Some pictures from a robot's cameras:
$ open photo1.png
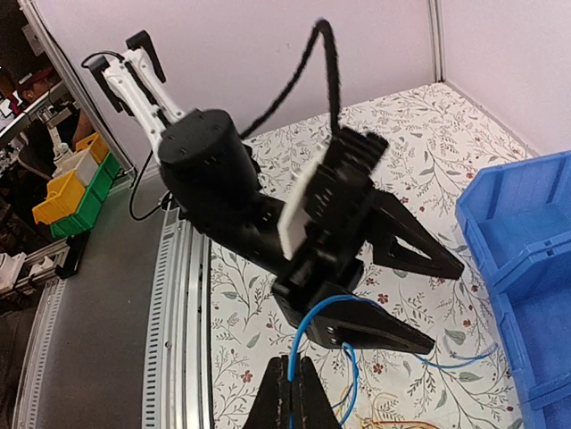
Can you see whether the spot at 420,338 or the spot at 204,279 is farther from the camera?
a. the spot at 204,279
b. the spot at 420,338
a

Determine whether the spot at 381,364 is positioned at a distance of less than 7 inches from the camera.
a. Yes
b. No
b

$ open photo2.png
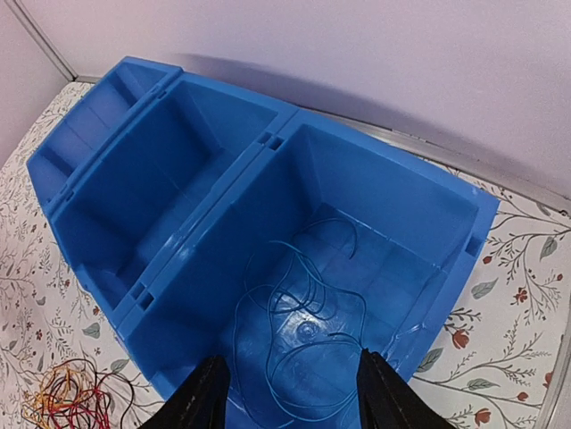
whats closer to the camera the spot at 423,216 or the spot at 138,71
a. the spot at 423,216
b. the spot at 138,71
a

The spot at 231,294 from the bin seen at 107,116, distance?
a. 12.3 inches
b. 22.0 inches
a

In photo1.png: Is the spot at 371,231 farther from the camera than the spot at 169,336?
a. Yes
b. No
b

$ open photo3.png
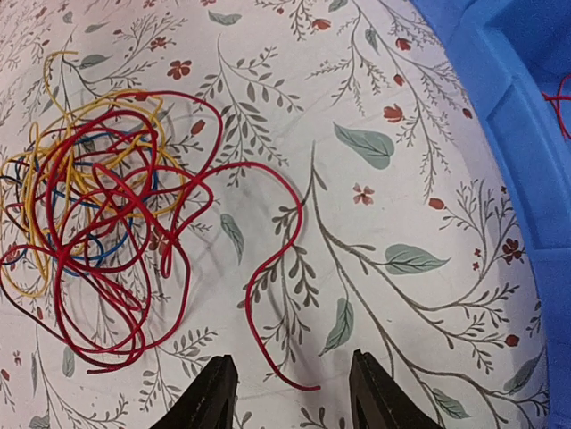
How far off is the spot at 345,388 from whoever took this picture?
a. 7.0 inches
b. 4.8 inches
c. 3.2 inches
b

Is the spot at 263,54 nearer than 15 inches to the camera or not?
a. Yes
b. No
a

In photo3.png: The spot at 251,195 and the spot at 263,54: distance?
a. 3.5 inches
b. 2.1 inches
a

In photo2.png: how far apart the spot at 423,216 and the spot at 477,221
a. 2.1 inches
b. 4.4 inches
a

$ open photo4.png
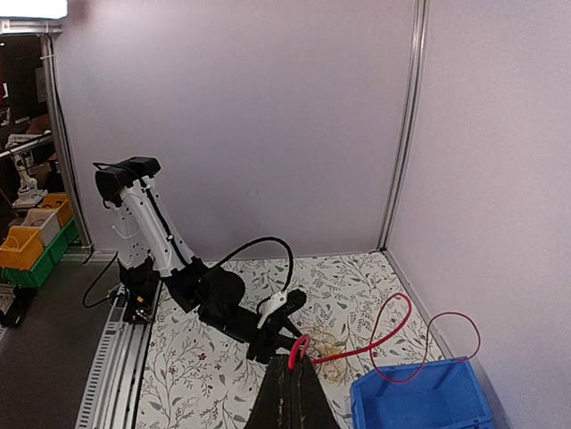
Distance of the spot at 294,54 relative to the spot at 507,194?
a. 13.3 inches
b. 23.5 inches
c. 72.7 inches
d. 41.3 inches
b

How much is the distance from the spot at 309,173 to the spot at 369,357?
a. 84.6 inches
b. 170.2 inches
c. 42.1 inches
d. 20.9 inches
d

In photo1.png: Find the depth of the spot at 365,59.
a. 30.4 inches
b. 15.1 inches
a

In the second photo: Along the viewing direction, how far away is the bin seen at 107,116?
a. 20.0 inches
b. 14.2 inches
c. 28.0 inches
b

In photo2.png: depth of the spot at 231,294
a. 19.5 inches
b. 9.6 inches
b

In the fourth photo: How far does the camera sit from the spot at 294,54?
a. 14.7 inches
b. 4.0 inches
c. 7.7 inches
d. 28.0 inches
d

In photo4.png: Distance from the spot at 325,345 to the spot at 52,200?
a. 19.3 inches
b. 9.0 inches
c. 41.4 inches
c

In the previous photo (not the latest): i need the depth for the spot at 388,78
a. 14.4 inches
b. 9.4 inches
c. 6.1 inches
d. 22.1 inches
c

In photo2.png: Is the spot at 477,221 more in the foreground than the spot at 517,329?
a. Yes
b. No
a

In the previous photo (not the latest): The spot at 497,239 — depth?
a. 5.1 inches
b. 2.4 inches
a

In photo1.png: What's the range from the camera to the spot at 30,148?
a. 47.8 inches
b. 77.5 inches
a

